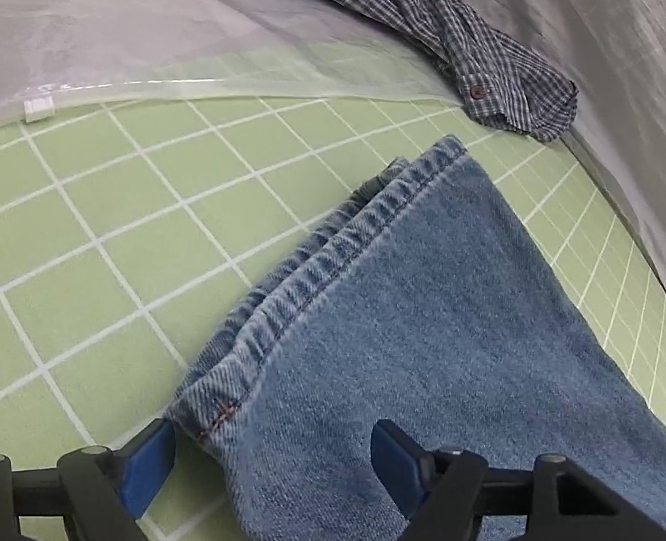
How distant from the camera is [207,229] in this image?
206 millimetres

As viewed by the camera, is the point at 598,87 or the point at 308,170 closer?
the point at 308,170

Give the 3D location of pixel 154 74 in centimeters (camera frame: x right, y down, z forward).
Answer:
(-10.2, -12.0, 24.9)

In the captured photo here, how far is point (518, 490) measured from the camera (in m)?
0.088

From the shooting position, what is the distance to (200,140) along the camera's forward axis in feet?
0.771

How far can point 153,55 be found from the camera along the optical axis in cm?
25.9

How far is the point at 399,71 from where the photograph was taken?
387 mm

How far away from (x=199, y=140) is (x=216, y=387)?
0.486 feet

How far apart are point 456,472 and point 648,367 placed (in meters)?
0.375

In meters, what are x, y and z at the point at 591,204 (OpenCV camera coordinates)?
(0.287, -0.078, 0.458)

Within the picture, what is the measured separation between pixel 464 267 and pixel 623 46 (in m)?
0.440

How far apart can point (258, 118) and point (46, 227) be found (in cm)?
14.2

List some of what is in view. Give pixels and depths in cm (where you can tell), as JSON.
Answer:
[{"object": "leg hems", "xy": [330, 276], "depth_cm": 18.9}, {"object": "clear plastic bag", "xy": [84, 19]}, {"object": "crumpled blue checked shirt", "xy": [399, 0], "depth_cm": 42.2}]

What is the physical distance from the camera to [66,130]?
7.86 inches

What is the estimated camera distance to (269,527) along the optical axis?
0.130 metres

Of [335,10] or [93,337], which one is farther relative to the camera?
[335,10]

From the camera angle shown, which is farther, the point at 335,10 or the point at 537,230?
the point at 335,10

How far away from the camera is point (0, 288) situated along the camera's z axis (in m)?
0.147
